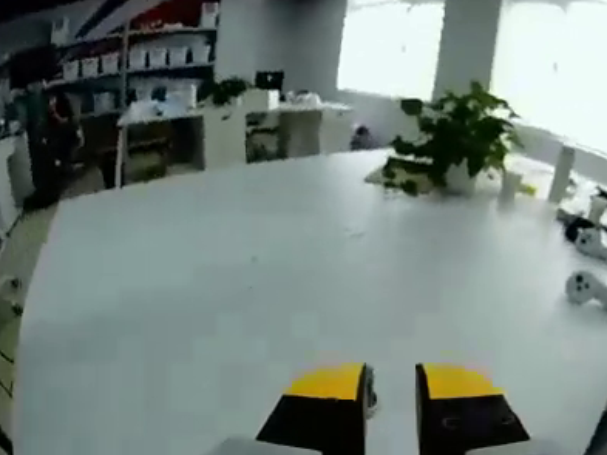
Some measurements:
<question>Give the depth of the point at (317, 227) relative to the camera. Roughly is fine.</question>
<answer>29 inches</answer>
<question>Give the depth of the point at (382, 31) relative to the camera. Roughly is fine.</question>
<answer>130 inches</answer>
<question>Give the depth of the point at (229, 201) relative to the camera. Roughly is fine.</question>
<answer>34 inches</answer>
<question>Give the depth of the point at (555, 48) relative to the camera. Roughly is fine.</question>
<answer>66 inches</answer>
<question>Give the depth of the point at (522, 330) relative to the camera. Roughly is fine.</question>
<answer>16 inches</answer>
